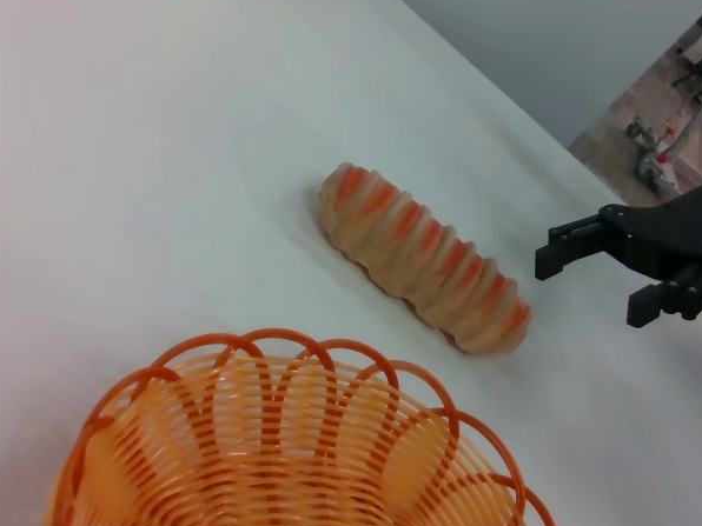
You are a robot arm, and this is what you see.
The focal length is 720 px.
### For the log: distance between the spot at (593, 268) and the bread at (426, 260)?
I'd say 0.263 m.

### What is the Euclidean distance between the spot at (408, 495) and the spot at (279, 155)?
~0.226 m

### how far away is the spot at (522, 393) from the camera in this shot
Approximately 0.399 m.

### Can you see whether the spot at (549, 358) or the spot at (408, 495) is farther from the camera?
Probably the spot at (549, 358).

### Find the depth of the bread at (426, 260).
Roughly 0.374 m.

